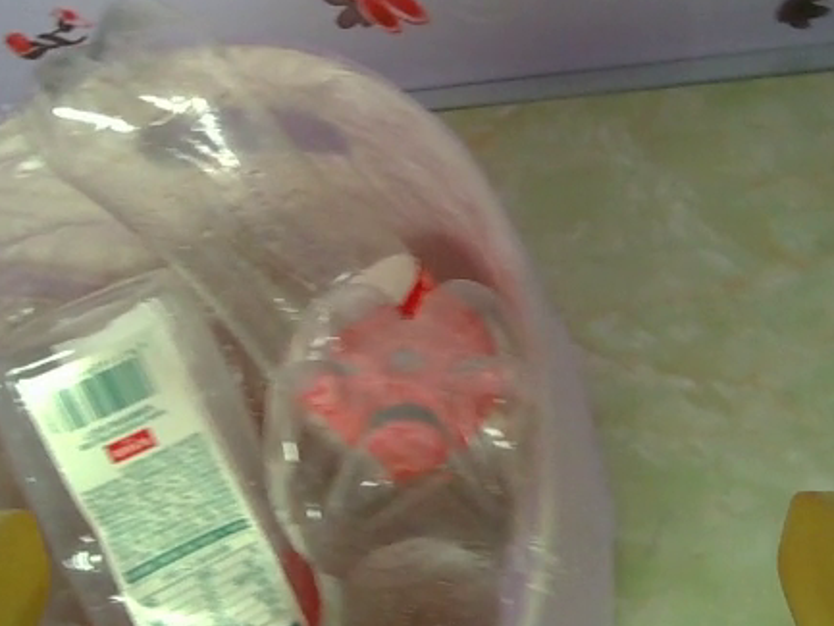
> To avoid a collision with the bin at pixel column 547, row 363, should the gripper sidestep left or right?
Left.
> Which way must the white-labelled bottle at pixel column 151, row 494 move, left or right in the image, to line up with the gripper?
Right.
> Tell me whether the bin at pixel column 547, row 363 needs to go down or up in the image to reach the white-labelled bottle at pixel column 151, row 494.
Down.
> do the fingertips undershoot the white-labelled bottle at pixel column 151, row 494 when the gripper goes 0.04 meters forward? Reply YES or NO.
YES.
